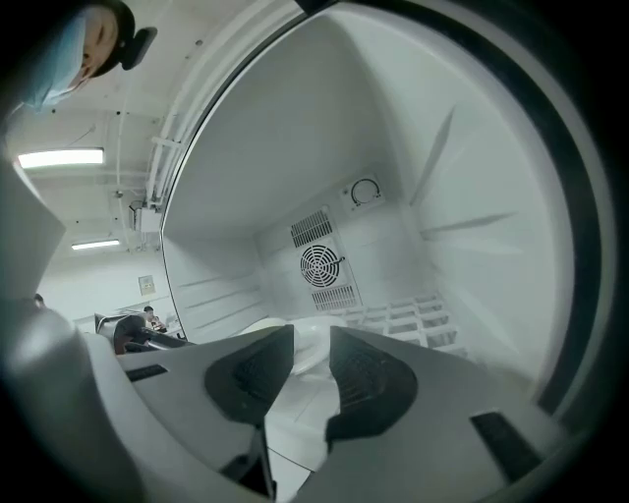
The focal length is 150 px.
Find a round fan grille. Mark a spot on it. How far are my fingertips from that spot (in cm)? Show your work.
Where the fingertips would meet: at (302, 322), depth ≈ 10.7 cm
Round fan grille: at (319, 262), depth ≈ 26.9 cm
Forward = object depth − fingertip depth = 26.9 − 10.7 = 16.2 cm
Right of the fingertips ≈ 2.1 cm
Down from the fingertips ≈ -3.4 cm
Distance = √(forward² + right² + down²) = √(16.2² + 2.1² + (-3.4)²) = 16.7 cm
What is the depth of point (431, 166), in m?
0.068
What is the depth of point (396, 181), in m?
0.183
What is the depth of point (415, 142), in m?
0.073
